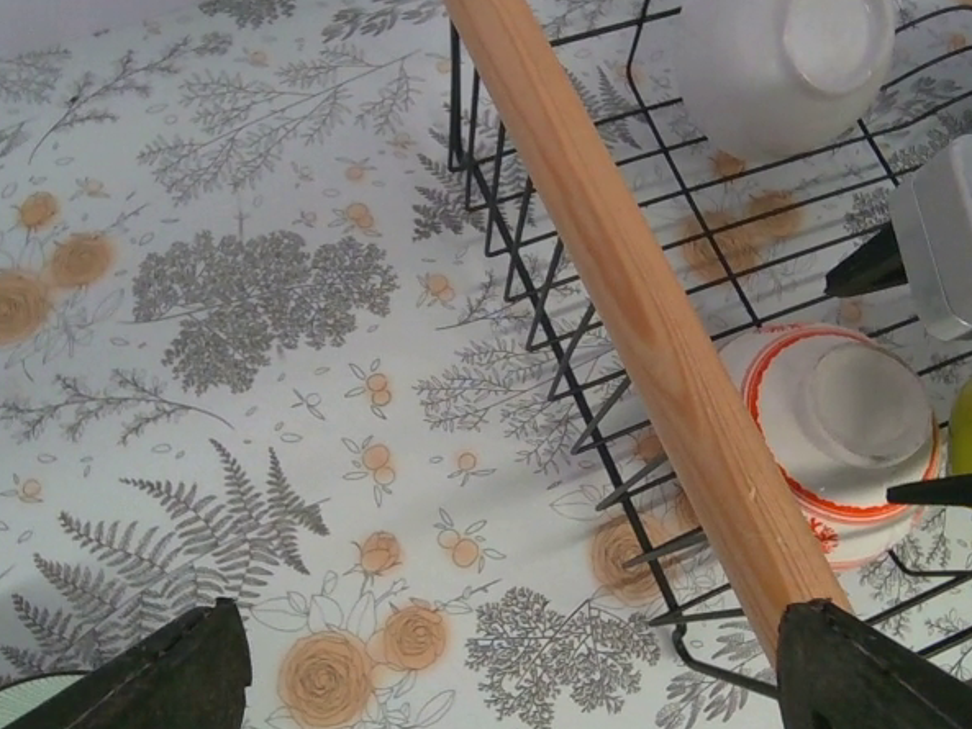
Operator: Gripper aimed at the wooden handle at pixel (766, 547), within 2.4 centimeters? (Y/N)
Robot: N
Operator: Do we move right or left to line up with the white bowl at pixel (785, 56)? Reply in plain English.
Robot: The lateral correction needed for the white bowl at pixel (785, 56) is to the right.
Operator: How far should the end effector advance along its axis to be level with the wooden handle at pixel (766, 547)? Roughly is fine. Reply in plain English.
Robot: The approach depth from the fingertips to the wooden handle at pixel (766, 547) is about 4 centimeters.
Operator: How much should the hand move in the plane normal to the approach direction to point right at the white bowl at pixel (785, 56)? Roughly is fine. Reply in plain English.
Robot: The in-plane displacement from the gripper axis to the white bowl at pixel (785, 56) amounts to 13 centimeters to the right and 7 centimeters up.
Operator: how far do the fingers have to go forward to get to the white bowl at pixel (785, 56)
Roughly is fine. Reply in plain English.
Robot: Depth-wise, along the approach, the white bowl at pixel (785, 56) lies in front of the fingers by 29 centimeters.
